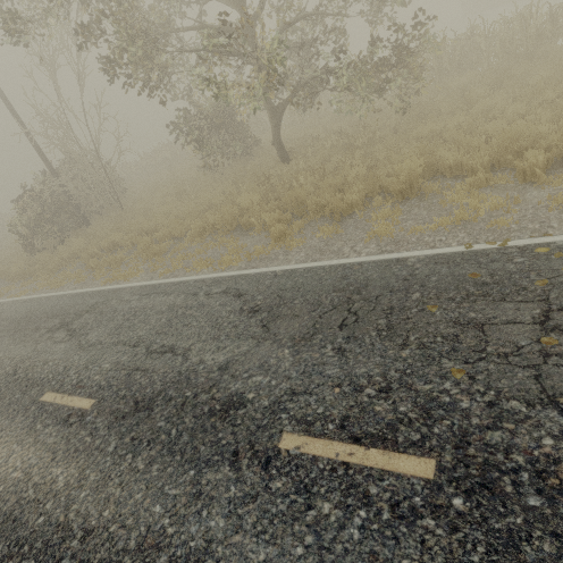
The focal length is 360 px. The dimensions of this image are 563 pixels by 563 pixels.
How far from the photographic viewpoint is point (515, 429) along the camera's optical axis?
291 centimetres

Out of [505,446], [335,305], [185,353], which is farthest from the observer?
[185,353]

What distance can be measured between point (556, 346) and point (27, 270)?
1818 centimetres

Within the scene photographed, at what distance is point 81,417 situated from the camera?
5362 mm

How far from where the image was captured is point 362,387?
3.87 m

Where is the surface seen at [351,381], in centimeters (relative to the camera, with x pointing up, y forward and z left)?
(-114, 399, -78)

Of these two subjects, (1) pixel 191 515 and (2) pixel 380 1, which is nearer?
(1) pixel 191 515

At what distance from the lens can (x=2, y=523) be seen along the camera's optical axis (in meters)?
4.20

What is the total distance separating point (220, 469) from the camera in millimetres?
3663

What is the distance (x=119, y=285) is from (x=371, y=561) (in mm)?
9269

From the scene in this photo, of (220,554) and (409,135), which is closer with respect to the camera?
(220,554)

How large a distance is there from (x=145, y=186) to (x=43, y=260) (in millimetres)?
8513

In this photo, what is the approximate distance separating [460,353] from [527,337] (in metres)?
0.65

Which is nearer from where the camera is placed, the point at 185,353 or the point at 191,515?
the point at 191,515

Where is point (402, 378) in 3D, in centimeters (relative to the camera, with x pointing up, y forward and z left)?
(-104, 378, -128)

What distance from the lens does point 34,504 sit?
4.25 m

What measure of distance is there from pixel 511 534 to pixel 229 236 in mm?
9062

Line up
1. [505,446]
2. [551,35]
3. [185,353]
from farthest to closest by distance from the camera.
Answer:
[551,35] → [185,353] → [505,446]

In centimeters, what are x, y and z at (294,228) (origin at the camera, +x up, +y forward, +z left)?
(122, 873, -31)

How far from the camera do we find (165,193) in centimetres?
1845

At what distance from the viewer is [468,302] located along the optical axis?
441 cm

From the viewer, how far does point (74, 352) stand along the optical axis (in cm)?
733

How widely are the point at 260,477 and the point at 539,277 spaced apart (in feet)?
12.9
